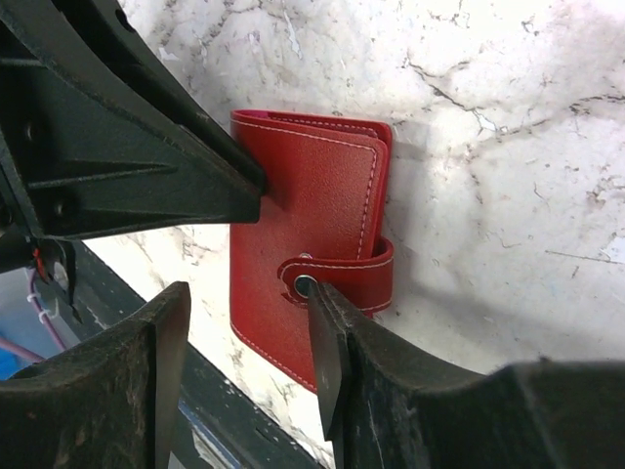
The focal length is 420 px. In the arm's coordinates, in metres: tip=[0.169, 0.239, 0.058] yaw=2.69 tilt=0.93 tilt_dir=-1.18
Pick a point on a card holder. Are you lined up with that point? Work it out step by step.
Card holder: pixel (313, 241)
Going straight down, the gripper lands at: (285, 274)
Offset right in the picture ≈ 0.005 m
Offset up in the picture ≈ 0.012 m
Picture right, in the arm's axes = (cos(yaw), sin(yaw)) = (cos(2.69), sin(2.69)) = (-0.900, 0.436)
Picture up, in the arm's axes = (-sin(yaw), cos(yaw)) = (-0.436, -0.900)
Move = offset right * picture right + offset up * picture up = 0.005 * (-0.900, 0.436) + 0.012 * (-0.436, -0.900) = (-0.010, -0.009) m
Goal = tip + move = (0.169, 0.239) + (-0.010, -0.009) = (0.159, 0.230) m
Distance to move = sqrt((-0.010)^2 + (-0.009)^2) = 0.013 m
Lined up (within 0.02 m)? 0.013 < 0.02, so yes
